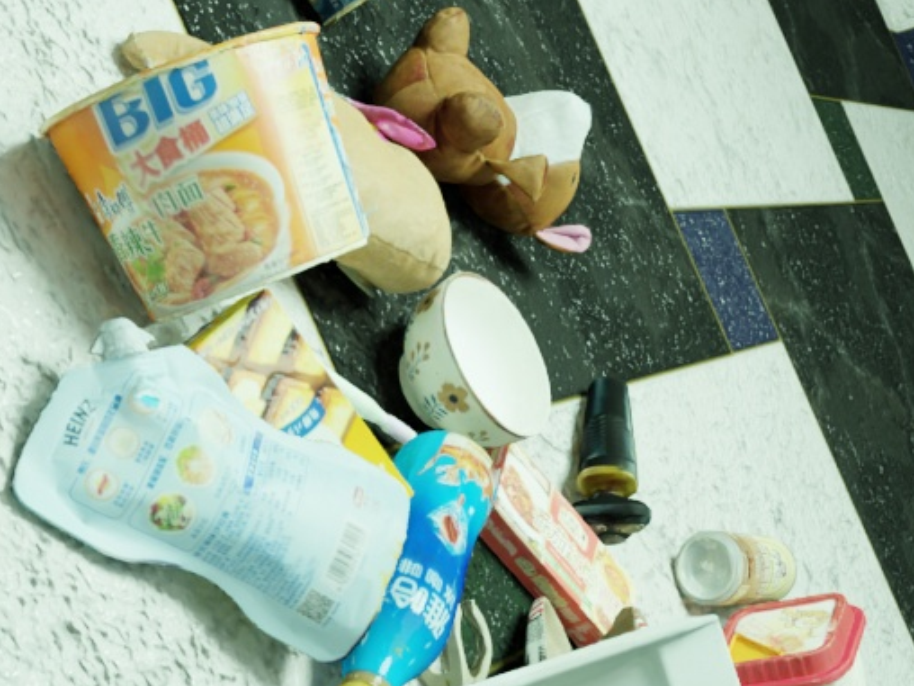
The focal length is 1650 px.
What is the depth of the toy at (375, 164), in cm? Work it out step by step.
Edge pixels: (153, 30), (432, 286)
True size parallel to the image plane ≈ 22.3 cm
Size in the image = √((432 − 153)² + (286 − 30)²) = 379 px
Distance from the camera = focal length × true size ÷ size in the image = 1650 × 22.3 ÷ 379 = 97.1 cm
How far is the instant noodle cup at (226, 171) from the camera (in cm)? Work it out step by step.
Edge pixels: (45, 136), (318, 28)
True size parallel to the image plane ≈ 15.0 cm
Size in the image = √((318 − 45)² + (136 − 28)²) = 294 px
Distance from the camera = focal length × true size ÷ size in the image = 1650 × 15.0 ÷ 294 = 84.2 cm
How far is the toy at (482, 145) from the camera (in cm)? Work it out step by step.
Edge pixels: (381, 82), (590, 242)
True size parallel to the image plane ≈ 18.7 cm
Size in the image = √((590 − 381)² + (242 − 82)²) = 263 px
Distance from the camera = focal length × true size ÷ size in the image = 1650 × 18.7 ÷ 263 = 117.3 cm
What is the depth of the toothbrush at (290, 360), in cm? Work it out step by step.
Edge pixels: (252, 295), (399, 444)
True size parallel to the image plane ≈ 12.3 cm
Size in the image = √((399 − 252)² + (444 − 295)²) = 209 px
Distance from the camera = focal length × true size ÷ size in the image = 1650 × 12.3 ÷ 209 = 97.1 cm
